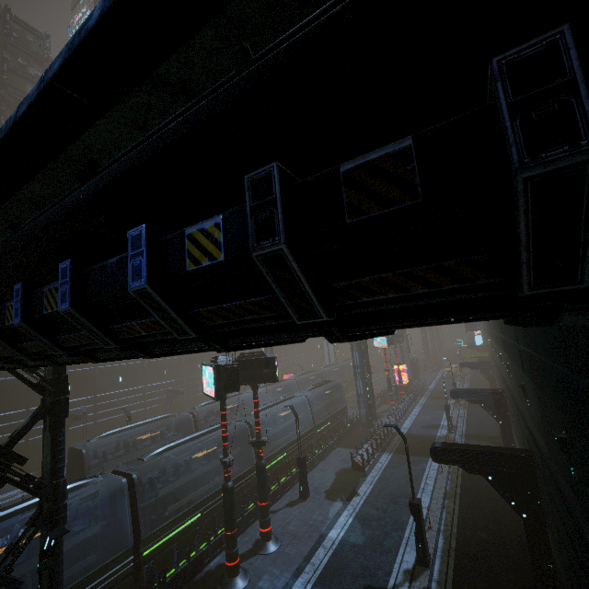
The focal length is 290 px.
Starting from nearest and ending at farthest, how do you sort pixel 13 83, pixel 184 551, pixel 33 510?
pixel 184 551, pixel 33 510, pixel 13 83

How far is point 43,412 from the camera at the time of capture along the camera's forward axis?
28.3 ft

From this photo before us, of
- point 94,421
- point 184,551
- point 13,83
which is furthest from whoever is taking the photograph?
point 13,83

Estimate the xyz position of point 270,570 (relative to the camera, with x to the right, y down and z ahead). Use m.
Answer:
(-1.10, 12.38, 13.23)

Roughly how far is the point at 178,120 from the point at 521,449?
15471mm

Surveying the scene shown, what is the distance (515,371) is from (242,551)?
15.9 meters

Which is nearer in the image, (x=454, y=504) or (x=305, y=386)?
(x=454, y=504)

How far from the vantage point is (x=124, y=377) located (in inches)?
1453

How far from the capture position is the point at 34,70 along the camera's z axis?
147ft

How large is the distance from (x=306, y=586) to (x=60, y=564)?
9211 millimetres

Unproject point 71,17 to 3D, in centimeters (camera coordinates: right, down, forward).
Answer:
(-4793, -5959, 6325)

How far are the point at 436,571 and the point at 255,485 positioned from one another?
11161 millimetres

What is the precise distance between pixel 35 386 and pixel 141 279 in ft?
33.0

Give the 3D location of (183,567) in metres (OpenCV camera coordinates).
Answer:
(-4.86, 11.97, 12.91)

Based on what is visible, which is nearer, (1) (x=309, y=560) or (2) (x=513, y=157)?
(2) (x=513, y=157)

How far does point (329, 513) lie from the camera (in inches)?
667

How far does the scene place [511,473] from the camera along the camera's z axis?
11352 mm

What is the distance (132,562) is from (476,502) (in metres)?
17.7

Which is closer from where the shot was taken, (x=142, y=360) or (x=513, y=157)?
(x=513, y=157)

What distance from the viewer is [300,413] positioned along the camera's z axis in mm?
27375

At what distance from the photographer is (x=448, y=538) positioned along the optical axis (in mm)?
14062

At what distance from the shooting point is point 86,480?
12516 millimetres

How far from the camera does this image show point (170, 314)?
256cm
